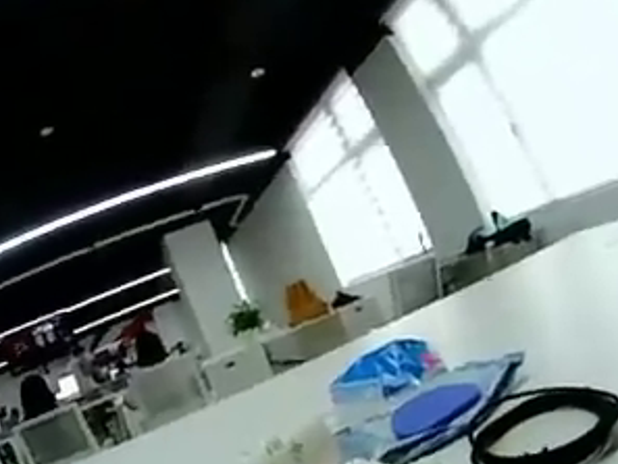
How far does the spot at pixel (75, 300) lie from the point of view of this shot?
a. 11.97 m
b. 4.77 m
c. 18.96 m
d. 7.56 m
b
What's the range from the camera to the spot at pixel (3, 340)?
a. 4.18 m
b. 2.69 m
c. 1.73 m
a
Determine the distance from the spot at pixel (400, 173) to the spot at pixel (579, 400).
a. 16.13 m
b. 3.53 m
c. 1.65 m
d. 7.55 m
b
please estimate depth for the spot at pixel (435, 217)
a. 11.97 m
b. 1.88 m
c. 3.48 m
d. 6.46 m
c
So how far away from us is the spot at pixel (579, 400) in this picture?
a. 0.19 m
b. 0.30 m
b
Quick one: depth of the spot at pixel (400, 173)?
a. 3.73 m
b. 2.32 m
c. 6.00 m
d. 9.65 m
a
